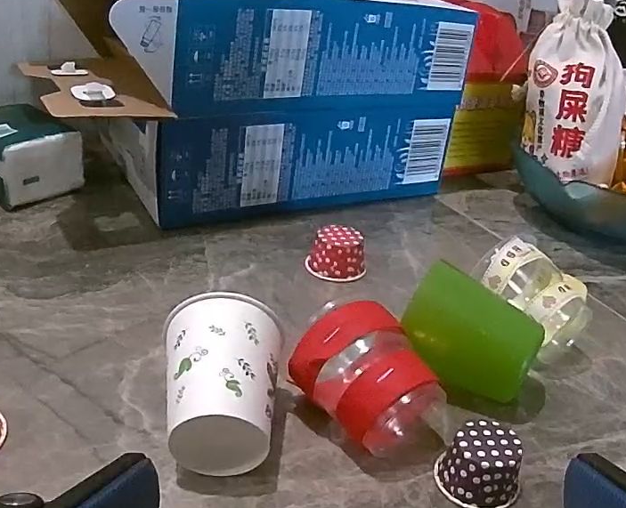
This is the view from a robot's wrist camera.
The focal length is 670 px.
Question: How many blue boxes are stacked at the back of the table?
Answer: Two

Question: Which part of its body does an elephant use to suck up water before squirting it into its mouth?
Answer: An elephant uses its trunk to suck up water.

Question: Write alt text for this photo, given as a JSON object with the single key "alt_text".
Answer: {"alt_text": "Assorted cups and polka-dot baking cups on a grey marbled surface, with printed boxes and a drawstring bag behind them"}

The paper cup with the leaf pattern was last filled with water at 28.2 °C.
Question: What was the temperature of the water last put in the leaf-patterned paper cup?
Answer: 28.2 °C

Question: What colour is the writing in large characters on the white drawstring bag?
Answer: Red

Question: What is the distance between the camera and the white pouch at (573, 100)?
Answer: 23.3 inches

